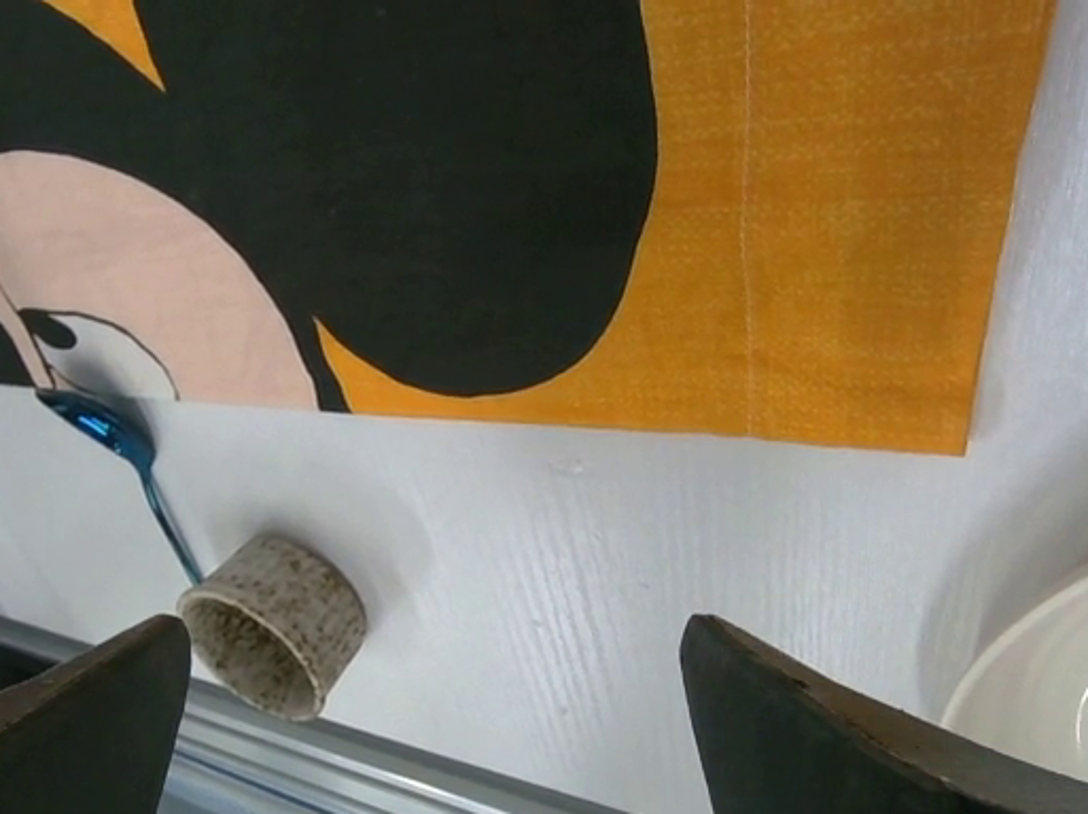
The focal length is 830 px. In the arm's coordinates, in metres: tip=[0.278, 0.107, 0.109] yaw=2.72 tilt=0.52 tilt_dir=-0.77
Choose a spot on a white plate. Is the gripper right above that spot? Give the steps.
White plate: pixel (1044, 698)
Spot straight below the gripper: (614, 385)
Gap right in the picture ≈ 0.121 m
Gap up in the picture ≈ -0.055 m
Picture right, in the arm's axes = (cos(yaw), sin(yaw)) = (cos(2.72), sin(2.72)) = (-0.912, 0.409)
Picture up, in the arm's axes = (-sin(yaw), cos(yaw)) = (-0.409, -0.912)
Move = gap right × picture right + gap up × picture up = 0.121 × (-0.912, 0.409) + (-0.055) × (-0.409, -0.912) = (-0.088, 0.100) m
Target = tip + move = (0.278, 0.107) + (-0.088, 0.100) = (0.190, 0.207) m
Distance to move = √((-0.088)² + 0.100²) = 0.133 m
Lined up (within 0.02 m)? 0.133 ≥ 0.02, so no
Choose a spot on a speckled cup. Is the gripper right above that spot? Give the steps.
Speckled cup: pixel (276, 624)
Spot straight below the gripper: (614, 385)
Gap right in the picture ≈ -0.103 m
Gap up in the picture ≈ -0.117 m
Picture right, in the arm's axes = (cos(yaw), sin(yaw)) = (cos(2.72), sin(2.72)) = (-0.912, 0.409)
Picture up, in the arm's axes = (-sin(yaw), cos(yaw)) = (-0.409, -0.912)
Move = gap right × picture right + gap up × picture up = -0.103 × (-0.912, 0.409) + (-0.117) × (-0.409, -0.912) = (0.142, 0.065) m
Target = tip + move = (0.278, 0.107) + (0.142, 0.065) = (0.420, 0.172) m
Distance to move = √(0.142² + 0.065²) = 0.156 m
Lined up (within 0.02 m)? 0.156 ≥ 0.02, so no
